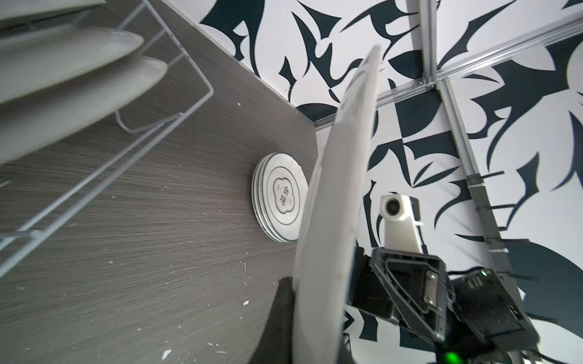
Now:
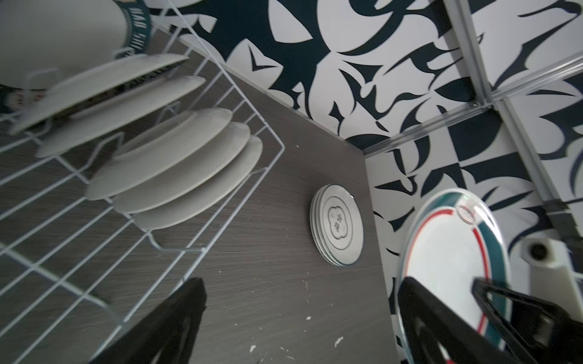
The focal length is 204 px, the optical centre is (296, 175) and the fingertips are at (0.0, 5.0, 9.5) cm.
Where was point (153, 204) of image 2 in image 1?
out of view
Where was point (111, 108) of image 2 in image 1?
out of view
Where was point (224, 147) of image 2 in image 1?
[75, 47]
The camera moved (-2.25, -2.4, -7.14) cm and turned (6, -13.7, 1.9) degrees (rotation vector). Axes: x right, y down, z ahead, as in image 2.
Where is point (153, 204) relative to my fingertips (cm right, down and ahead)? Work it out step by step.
Match in image 1: out of view, so can't triangulate
Depth by eye ~ 18.4 cm
Right of the camera ~ -13.0 cm
Down from the camera ~ 2.5 cm
From the fingertips = (right, down, depth) - fingertips = (-13.0, 2.5, 18.4) - (0.0, 5.0, 9.5) = (-13.0, -2.5, 8.9) cm
Would the fingertips close on that exact spot? no
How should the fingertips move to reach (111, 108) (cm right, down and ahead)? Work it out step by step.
Match in image 1: out of view, so can't triangulate
Depth by eye ~ 17.9 cm
Right of the camera ~ -16.4 cm
Down from the camera ~ -5.5 cm
From the fingertips = (right, down, depth) - fingertips = (-16.4, -5.5, 17.9) - (0.0, 5.0, 9.5) = (-16.4, -10.5, 8.4) cm
Would the fingertips close on that exact spot? no
